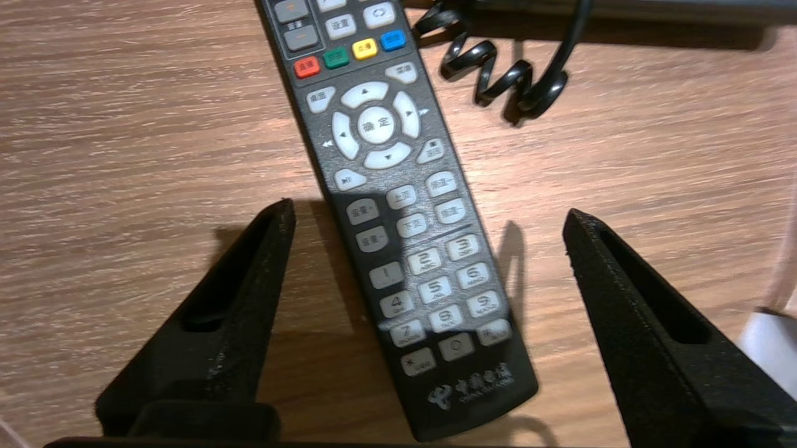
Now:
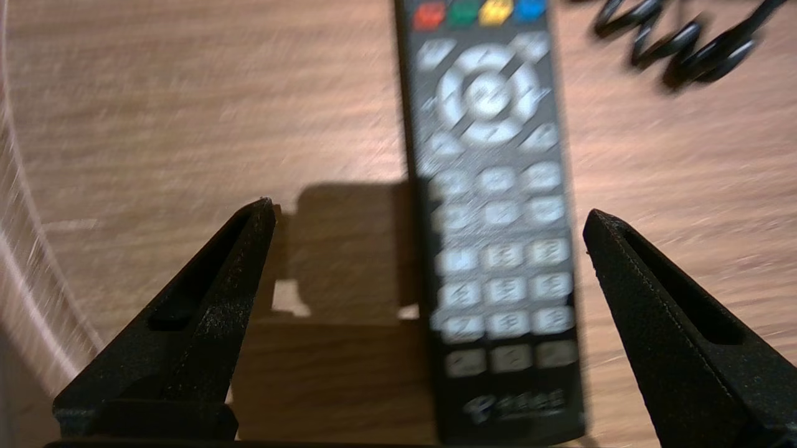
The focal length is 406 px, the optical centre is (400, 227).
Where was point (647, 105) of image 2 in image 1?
[495, 136]
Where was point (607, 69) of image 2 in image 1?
[454, 106]
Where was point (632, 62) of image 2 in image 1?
[476, 99]
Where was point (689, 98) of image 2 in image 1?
[528, 129]
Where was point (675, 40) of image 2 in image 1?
[511, 79]
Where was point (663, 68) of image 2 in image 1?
[504, 103]
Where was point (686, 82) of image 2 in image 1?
[527, 115]
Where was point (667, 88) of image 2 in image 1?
[508, 121]
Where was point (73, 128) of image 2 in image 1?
out of view
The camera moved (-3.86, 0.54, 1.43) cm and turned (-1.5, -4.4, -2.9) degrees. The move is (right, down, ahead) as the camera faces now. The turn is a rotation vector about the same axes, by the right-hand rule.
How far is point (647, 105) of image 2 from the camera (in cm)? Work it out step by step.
Same point in image 1: (495, 136)
Lens distortion: small
Without the rotation = (495, 136) rotated by (1.5, 4.4, 2.9) degrees = (534, 129)
Parallax in x = 534 - 647 = -113 px
Pixels from centre = 534 - 400 = 134 px
Depth = (focal length * move right - pixels from centre * move ahead) / parallax = (406 * (-3.86) - 134 * 1.43) / (-113) = (-1567.16 - 191.62) / (-113) = -1758.78 / (-113) = 15.6 cm
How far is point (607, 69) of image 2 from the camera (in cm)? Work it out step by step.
Same point in image 1: (454, 106)
Lens distortion: small
Without the rotation = (454, 106) rotated by (1.5, 4.4, 2.9) degrees = (493, 96)
Parallax in x = 493 - 607 = -114 px
Pixels from centre = 493 - 400 = 93 px
Depth = (focal length * move right - pixels from centre * move ahead) / parallax = (406 * (-3.86) - 93 * 1.43) / (-114) = (-1567.16 - 132.99) / (-114) = -1700.15 / (-114) = 14.9 cm
